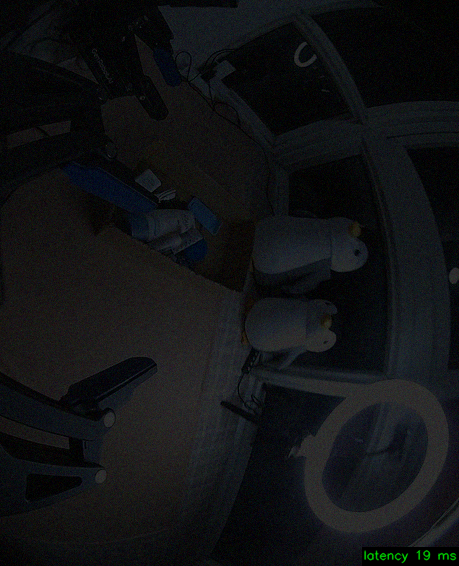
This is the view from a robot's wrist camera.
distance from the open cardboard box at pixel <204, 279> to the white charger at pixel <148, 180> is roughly 7.0 inches
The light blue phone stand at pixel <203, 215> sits 15.8 inches from the camera.
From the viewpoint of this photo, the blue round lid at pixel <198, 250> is 14.7 inches away.
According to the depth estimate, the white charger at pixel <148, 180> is 11.7 inches from the camera.
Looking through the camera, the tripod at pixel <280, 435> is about 13.7 inches away.
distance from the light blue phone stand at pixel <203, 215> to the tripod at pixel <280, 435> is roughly 18.2 inches
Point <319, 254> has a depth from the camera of 16.0 inches.
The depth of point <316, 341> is 14.8 inches.
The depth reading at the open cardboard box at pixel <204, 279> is 13.0 inches.
